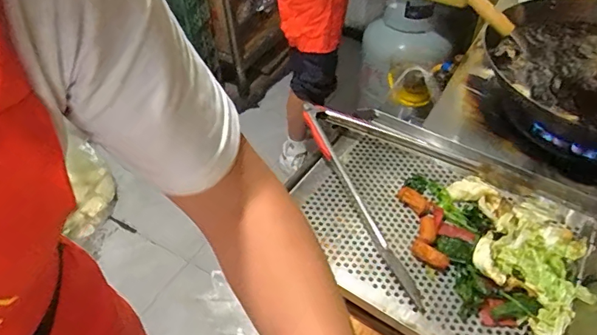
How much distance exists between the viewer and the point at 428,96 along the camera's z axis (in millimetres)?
1288

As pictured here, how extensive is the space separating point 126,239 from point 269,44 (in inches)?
44.58

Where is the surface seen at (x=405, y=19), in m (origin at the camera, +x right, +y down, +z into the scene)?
(0.338, -0.468, 1.468)

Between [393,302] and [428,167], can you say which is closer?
[393,302]

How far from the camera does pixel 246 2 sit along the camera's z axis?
6.397 ft

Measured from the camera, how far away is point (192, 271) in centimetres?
152.0

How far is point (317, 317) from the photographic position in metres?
0.328

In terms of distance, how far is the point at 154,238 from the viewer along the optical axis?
1.609m

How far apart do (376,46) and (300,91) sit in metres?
0.318

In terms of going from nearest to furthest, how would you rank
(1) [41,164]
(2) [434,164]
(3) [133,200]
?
(1) [41,164] < (2) [434,164] < (3) [133,200]

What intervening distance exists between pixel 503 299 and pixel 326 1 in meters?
0.976

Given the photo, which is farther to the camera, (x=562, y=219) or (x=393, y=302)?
(x=562, y=219)

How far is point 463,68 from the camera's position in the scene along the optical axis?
101.6 centimetres

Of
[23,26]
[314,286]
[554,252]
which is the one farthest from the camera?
[554,252]

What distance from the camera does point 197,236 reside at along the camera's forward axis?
157.0cm

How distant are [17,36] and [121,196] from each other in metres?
1.585

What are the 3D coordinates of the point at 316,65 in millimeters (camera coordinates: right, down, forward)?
(57, -325, 1471)

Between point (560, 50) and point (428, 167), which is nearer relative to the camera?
point (428, 167)

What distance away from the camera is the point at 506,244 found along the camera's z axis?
583 mm

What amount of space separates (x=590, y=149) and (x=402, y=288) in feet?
1.404

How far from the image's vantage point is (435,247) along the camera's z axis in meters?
0.589

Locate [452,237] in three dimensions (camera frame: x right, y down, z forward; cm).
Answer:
(19.7, 9.0, 59.4)

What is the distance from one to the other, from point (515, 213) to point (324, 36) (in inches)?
34.66
